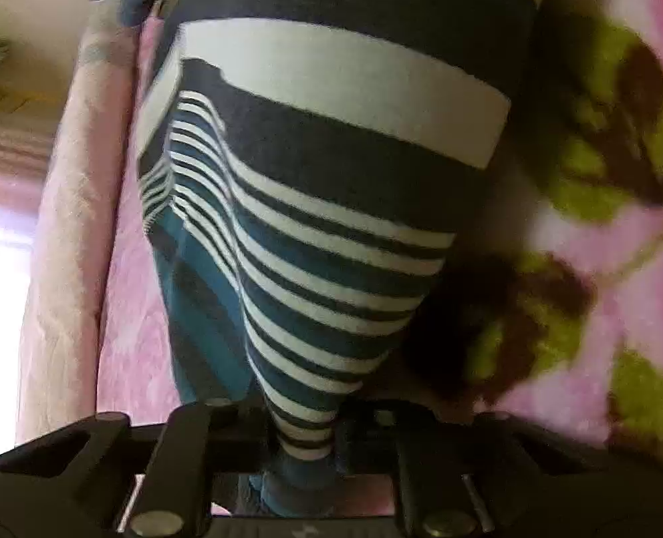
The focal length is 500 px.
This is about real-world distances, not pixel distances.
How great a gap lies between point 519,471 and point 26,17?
2.515 meters

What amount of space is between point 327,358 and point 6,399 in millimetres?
2131

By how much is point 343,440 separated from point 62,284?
2.120 feet

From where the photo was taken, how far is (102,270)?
2.140 feet

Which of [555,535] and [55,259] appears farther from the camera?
[55,259]

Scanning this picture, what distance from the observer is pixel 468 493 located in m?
0.073

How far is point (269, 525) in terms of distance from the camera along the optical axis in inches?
2.60

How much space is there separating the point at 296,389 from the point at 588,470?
6.1cm

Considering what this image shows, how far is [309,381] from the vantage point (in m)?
0.101

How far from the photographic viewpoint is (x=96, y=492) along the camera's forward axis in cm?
7.3

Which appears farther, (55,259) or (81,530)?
(55,259)

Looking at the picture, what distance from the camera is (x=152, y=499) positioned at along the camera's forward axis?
69 millimetres

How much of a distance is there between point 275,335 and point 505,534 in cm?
5.9

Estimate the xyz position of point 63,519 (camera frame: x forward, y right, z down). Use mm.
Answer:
(59, -39, 38)

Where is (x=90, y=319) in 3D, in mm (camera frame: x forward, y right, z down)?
(614, -324, 68)

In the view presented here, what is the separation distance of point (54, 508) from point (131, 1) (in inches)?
26.61

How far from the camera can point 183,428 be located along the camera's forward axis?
3.61 inches

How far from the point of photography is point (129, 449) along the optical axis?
0.089 meters

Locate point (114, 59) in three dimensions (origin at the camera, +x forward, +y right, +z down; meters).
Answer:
(0.845, -0.420, -0.412)

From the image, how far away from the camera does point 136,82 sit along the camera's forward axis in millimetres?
848
